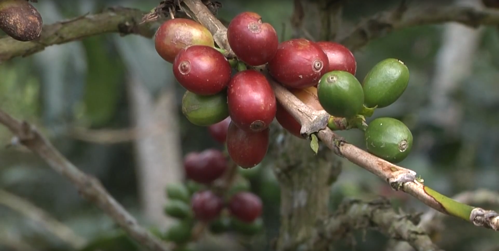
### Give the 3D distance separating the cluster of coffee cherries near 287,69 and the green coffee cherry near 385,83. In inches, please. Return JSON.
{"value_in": 1}

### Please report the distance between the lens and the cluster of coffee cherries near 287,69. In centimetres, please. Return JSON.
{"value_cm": 21}

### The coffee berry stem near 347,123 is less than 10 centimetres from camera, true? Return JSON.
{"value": false}

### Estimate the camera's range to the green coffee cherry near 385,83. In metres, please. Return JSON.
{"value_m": 0.21}

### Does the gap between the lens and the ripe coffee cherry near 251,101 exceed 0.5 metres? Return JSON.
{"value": false}

